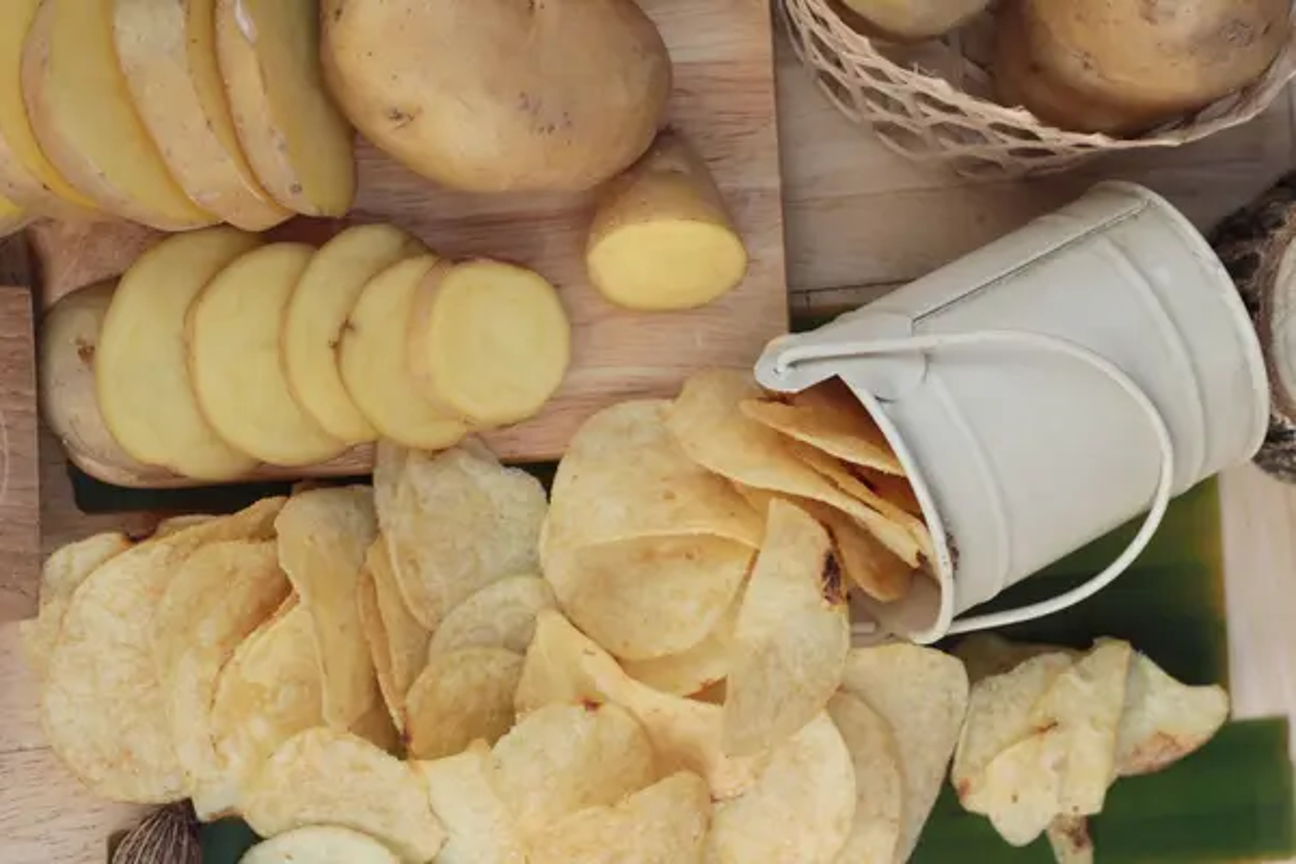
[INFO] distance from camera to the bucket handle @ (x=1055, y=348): 42.7 cm.
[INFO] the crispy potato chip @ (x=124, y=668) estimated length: 6.5 cm.
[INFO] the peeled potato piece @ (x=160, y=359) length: 5.3 cm.
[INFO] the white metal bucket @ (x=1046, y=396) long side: 10.5 cm.
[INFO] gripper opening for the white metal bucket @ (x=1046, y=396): 7.3 cm.
